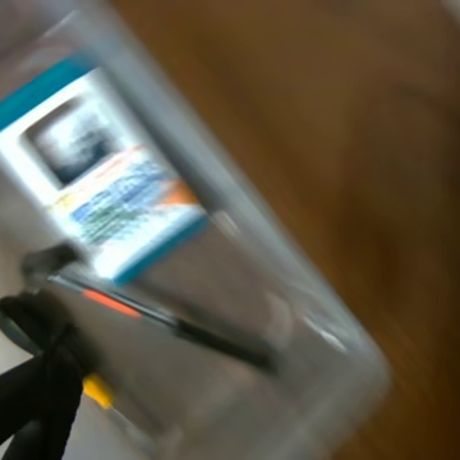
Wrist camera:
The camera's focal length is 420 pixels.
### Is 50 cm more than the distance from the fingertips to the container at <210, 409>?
yes

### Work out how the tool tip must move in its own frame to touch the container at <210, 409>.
4.9 cm left, then 18.2 cm down, then 15.4 cm forward

